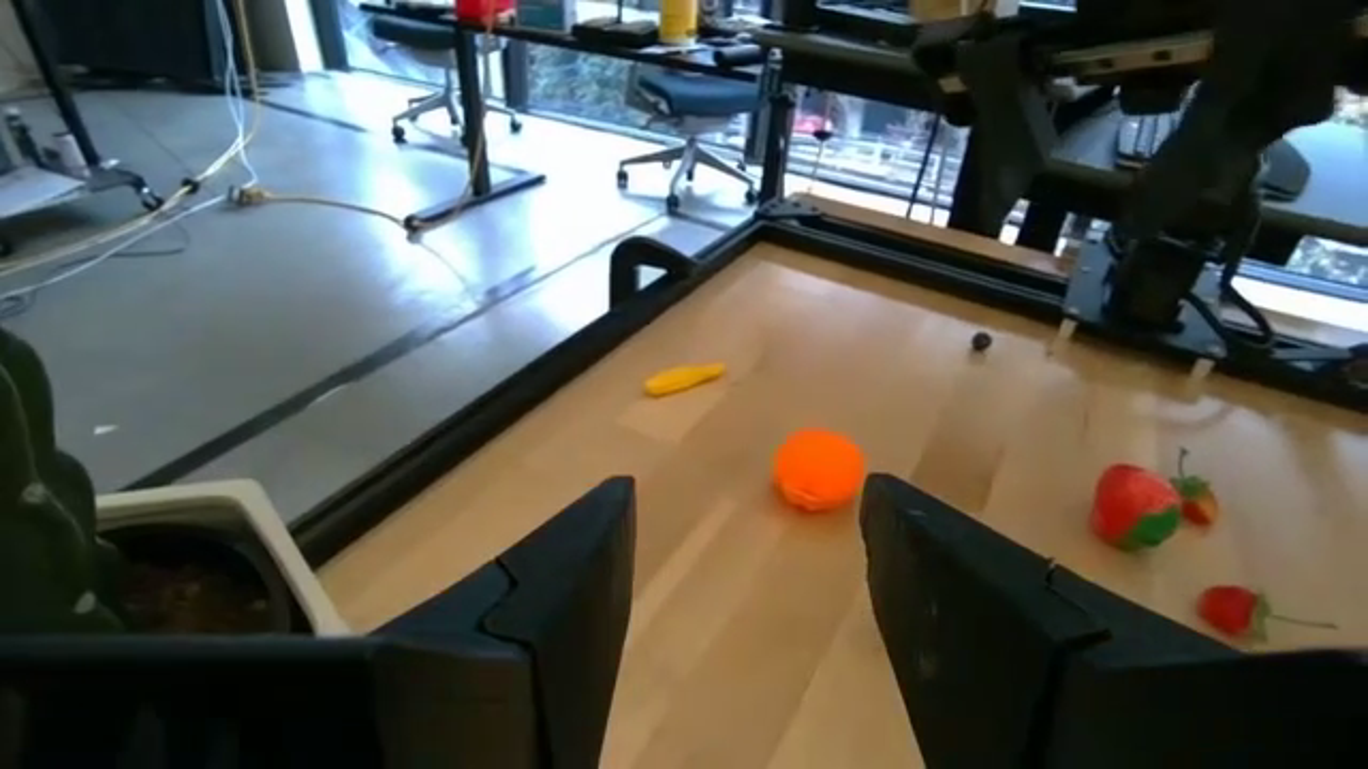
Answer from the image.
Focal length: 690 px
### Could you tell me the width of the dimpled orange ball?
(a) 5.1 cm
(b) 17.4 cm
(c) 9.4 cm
(a) 5.1 cm

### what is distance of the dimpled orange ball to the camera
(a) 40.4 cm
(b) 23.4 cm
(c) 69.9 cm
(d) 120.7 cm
(a) 40.4 cm

